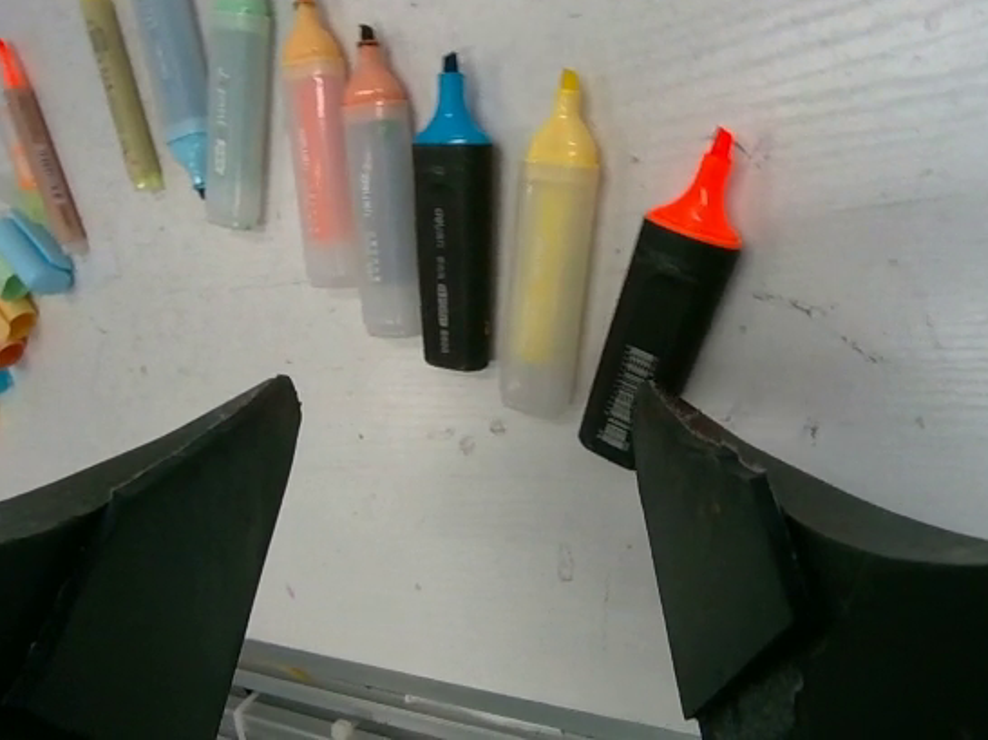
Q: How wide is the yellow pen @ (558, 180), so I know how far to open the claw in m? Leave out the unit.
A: 0.022
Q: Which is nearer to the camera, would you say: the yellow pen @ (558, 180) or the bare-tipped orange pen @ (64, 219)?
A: yellow pen
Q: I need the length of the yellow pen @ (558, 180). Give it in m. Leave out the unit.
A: 0.104
